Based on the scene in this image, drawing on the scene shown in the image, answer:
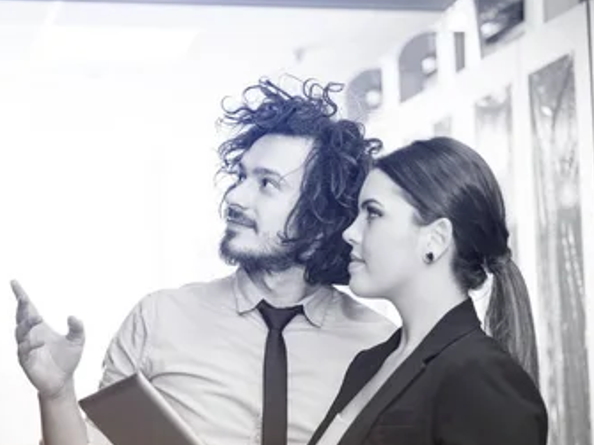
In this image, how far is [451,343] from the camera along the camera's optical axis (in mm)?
2436

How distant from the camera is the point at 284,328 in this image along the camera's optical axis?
8.41 ft

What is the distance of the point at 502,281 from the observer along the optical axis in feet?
8.33

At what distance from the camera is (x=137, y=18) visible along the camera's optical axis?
2787mm

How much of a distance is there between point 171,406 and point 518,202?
827mm

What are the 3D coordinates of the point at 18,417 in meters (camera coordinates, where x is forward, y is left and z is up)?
(2.52, 0.49, -0.35)

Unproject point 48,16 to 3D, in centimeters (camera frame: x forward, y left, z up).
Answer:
(290, 50, 42)

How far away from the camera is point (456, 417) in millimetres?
2361

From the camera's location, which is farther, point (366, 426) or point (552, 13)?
point (552, 13)

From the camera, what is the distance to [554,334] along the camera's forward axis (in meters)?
2.81

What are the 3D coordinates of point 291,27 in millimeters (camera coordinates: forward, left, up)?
(2744, 10, 373)

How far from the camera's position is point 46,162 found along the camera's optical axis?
2.65 metres

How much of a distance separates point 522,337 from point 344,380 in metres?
0.33

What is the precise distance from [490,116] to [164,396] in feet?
2.83

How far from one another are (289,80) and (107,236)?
0.44 metres

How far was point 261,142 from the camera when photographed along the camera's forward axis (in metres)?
2.60

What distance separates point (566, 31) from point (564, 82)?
4.0 inches

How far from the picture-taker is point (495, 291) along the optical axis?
2539 millimetres

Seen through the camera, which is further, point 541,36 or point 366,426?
point 541,36

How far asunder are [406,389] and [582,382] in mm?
542
